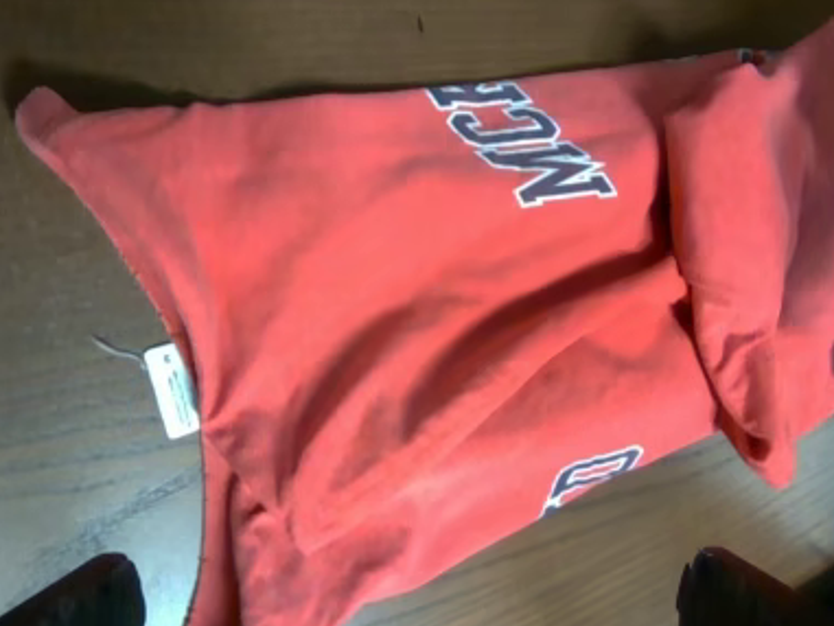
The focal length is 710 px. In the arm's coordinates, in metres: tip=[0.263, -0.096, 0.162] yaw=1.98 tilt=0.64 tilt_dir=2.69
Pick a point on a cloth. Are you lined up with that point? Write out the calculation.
Cloth: at (502, 281)
Where the gripper would land if it went straight down: (163, 405)
Offset right in the picture: about 0.127 m
Offset up in the picture: about 0.045 m
Picture right, in the arm's axes = (cos(yaw), sin(yaw)) = (cos(1.98), sin(1.98)) = (-0.398, 0.917)
Picture up, in the arm's axes = (-sin(yaw), cos(yaw)) = (-0.917, -0.398)
Move = offset right * picture right + offset up * picture up = 0.127 * (-0.398, 0.917) + 0.045 * (-0.917, -0.398) = (-0.092, 0.099) m
New position = tip + move = (0.263, -0.096) + (-0.092, 0.099) = (0.171, 0.003) m
Distance to move = sqrt((-0.092)^2 + 0.099^2) = 0.135 m
Lined up (within 0.02 m)? 0.135 >= 0.02, so no
